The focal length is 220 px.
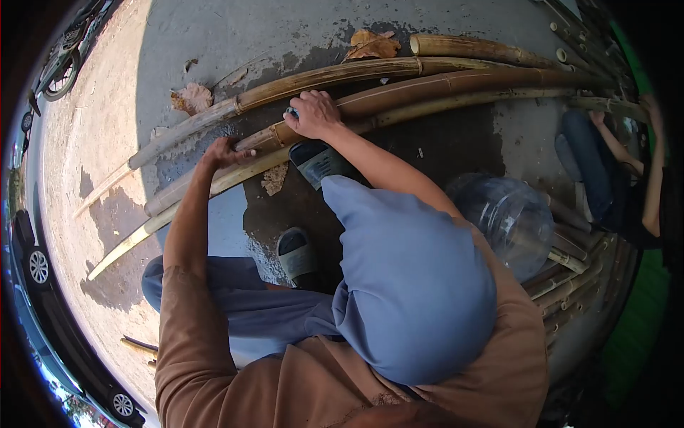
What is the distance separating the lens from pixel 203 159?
0.448 metres

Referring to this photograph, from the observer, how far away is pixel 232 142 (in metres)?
0.500

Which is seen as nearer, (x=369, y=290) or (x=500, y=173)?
(x=369, y=290)

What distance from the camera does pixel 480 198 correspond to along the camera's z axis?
1.369 ft

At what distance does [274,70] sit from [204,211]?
49.6 cm

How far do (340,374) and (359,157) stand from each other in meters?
0.357

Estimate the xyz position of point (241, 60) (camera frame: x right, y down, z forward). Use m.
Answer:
(-0.346, -0.534, 0.540)

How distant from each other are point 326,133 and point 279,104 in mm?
263

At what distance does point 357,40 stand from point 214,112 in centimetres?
49.6

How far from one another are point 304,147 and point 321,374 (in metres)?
0.502

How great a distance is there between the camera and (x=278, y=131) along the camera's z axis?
1.631 feet

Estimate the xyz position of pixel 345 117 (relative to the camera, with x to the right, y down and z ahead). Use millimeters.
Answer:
(4, -250, 503)

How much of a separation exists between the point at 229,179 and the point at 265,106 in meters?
0.248

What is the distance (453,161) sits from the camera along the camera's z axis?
2.114 ft

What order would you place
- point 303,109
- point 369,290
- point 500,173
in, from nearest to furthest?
point 369,290 < point 303,109 < point 500,173

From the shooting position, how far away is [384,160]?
38.0 centimetres

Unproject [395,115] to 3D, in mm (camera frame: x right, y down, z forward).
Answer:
(146, -286, 552)

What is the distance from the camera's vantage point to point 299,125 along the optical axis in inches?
17.79

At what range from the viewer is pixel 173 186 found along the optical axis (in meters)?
0.545

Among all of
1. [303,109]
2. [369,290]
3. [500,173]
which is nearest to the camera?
[369,290]

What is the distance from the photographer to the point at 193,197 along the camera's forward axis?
0.355 m
